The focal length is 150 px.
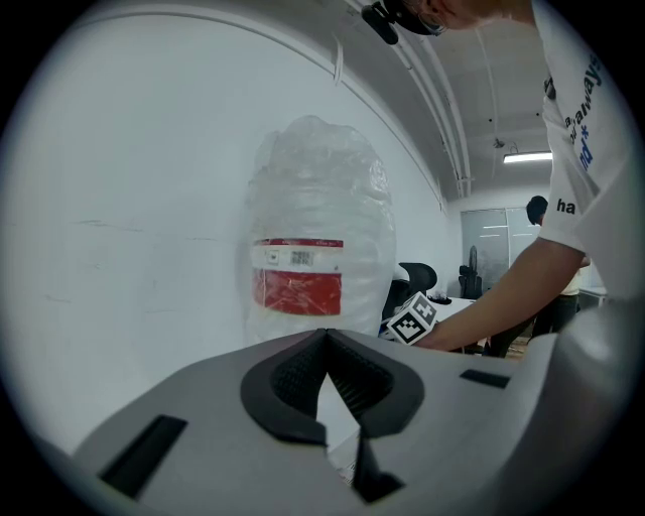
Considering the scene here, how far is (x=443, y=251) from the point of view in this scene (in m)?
1.937

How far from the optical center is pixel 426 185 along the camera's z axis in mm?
1426

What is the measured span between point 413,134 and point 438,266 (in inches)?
62.99

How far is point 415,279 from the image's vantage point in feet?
1.979

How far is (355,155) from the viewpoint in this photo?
0.165m

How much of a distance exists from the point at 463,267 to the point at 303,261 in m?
2.642

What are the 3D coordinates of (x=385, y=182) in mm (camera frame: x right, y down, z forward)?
(90, -105, 198)

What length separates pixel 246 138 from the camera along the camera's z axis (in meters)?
0.299

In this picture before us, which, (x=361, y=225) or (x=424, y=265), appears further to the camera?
(x=424, y=265)

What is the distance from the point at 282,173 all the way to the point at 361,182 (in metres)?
0.094

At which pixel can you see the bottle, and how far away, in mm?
[315, 242], 167 mm

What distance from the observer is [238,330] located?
0.289 m

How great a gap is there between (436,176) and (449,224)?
1.376 meters

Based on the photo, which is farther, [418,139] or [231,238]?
[418,139]

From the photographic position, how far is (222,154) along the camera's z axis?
267 mm

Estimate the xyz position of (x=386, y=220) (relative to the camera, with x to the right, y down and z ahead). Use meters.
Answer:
(0.088, -0.049, 0.199)

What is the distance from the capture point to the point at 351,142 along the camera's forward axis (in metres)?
0.162
